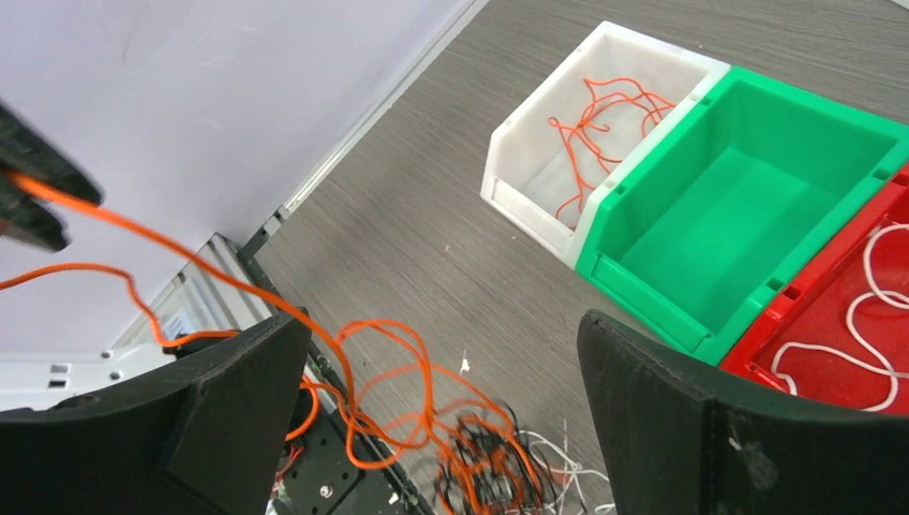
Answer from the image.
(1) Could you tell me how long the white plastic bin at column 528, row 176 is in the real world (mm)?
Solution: ~185 millimeters.
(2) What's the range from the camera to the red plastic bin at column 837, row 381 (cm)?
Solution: ~29.3 centimeters.
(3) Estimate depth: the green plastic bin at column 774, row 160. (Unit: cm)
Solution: ~35.9 centimeters.
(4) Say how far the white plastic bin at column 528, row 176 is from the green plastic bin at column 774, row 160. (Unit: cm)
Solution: ~19.9 centimeters.
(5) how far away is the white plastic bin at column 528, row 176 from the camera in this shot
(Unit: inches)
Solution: ~17.7 inches.
